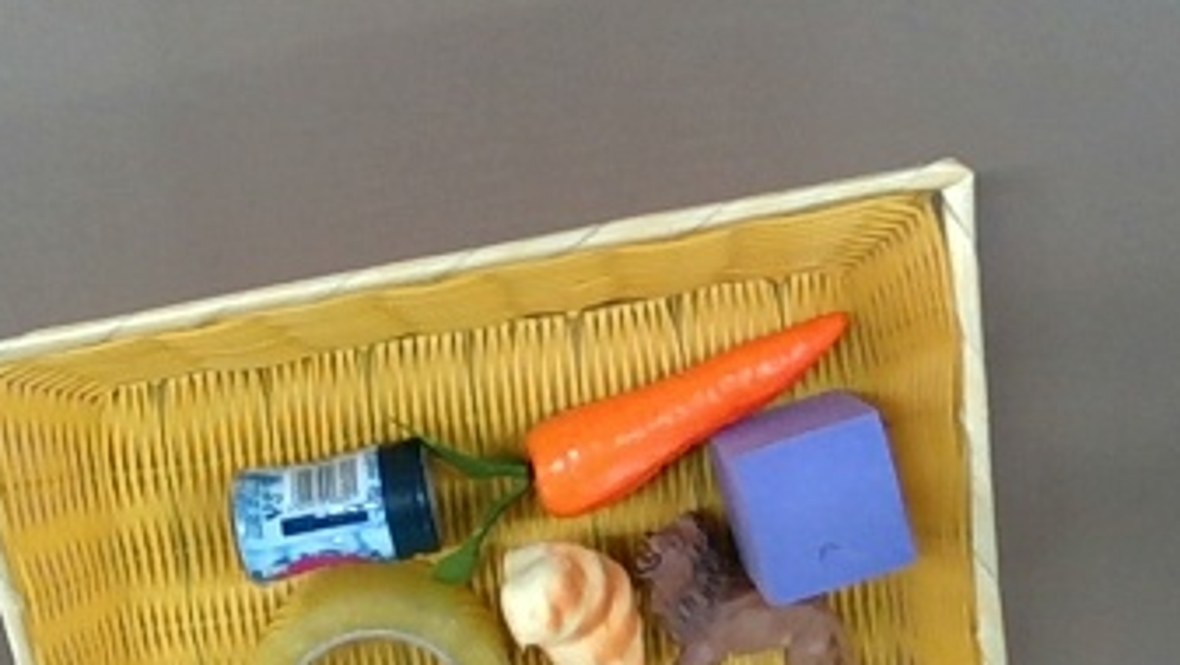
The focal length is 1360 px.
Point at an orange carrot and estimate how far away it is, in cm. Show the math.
Location: (597, 453)
Opposite edges: (537, 476), (803, 376)
Apparent size = sqrt((803 - 537)^2 + (476 - 376)^2) = 284 px
Real size: about 11.4 cm
Distance = focal length * real size / apparent size = 1360 * 11.4 / 284 = 54.6 cm
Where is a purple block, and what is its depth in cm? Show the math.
Location: (807, 474)
Opposite edges: (784, 404), (841, 585)
Apparent size = sqrt((841 - 784)^2 + (585 - 404)^2) = 190 px
Real size: about 7.3 cm
Distance = focal length * real size / apparent size = 1360 * 7.3 / 190 = 52.3 cm
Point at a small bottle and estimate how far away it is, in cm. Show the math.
Location: (355, 505)
Opposite edges: (238, 531), (434, 494)
Apparent size = sqrt((434 - 238)^2 + (531 - 494)^2) = 199 px
Real size: about 7.9 cm
Distance = focal length * real size / apparent size = 1360 * 7.9 / 199 = 54.0 cm
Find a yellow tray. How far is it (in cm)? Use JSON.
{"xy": [106, 435], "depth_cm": 57.4}
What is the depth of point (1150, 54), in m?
0.541
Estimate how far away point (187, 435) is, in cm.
57.4
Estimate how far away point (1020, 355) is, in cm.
56.3
